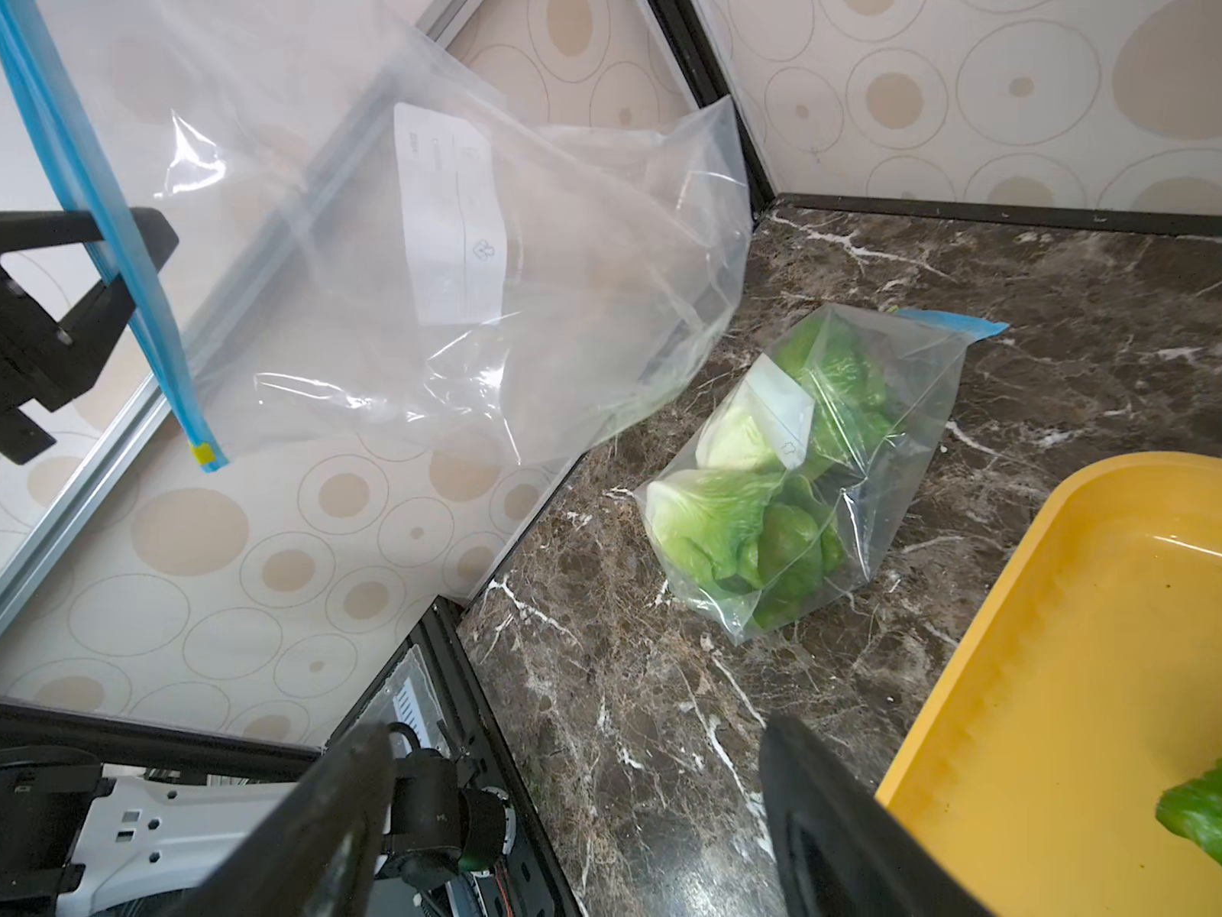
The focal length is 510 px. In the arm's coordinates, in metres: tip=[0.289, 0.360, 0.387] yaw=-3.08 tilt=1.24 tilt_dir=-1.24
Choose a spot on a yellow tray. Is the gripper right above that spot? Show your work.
Yellow tray: pixel (1134, 654)
Spot straight below the gripper: (930, 863)
Error right in the image: about 0.146 m
Error up in the image: about 0.091 m
Image right, in the arm's axes = (cos(yaw), sin(yaw)) = (cos(-3.08), sin(-3.08)) = (-0.998, -0.062)
Image up, in the arm's axes = (-sin(yaw), cos(yaw)) = (0.062, -0.998)
Move = error right * image right + error up * image up = 0.146 * (-0.998, -0.062) + 0.091 * (0.062, -0.998) = (-0.140, -0.100) m
Goal = tip + move = (0.289, 0.360) + (-0.140, -0.100) = (0.149, 0.260) m
Length of the move = sqrt((-0.140)^2 + (-0.100)^2) = 0.172 m
Lined up (within 0.02 m)? 0.172 >= 0.02, so no
